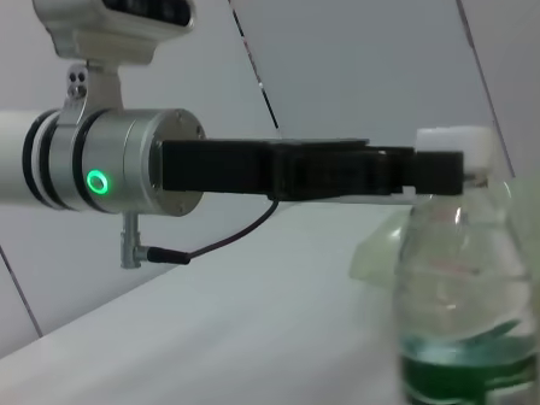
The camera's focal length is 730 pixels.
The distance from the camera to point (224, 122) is 101.0 centimeters.
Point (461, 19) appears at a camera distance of 67.2 centimeters.
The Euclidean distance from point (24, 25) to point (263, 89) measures 32.4 centimeters.
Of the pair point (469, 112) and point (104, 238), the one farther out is point (104, 238).
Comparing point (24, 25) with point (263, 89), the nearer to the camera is point (24, 25).
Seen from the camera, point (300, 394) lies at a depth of 52.0 centimeters.
